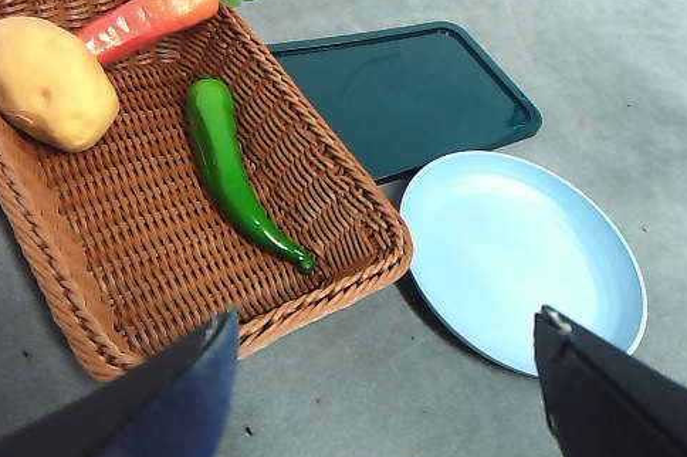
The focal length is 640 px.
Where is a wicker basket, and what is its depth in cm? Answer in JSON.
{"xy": [36, 236], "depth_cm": 31.2}
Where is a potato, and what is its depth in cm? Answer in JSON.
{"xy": [41, 83], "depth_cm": 36.9}
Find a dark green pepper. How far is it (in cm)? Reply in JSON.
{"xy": [232, 166], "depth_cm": 41.3}
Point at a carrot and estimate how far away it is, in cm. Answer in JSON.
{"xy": [148, 13], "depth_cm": 43.4}
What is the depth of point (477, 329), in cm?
43.6
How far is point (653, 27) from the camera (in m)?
0.84
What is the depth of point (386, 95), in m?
0.56
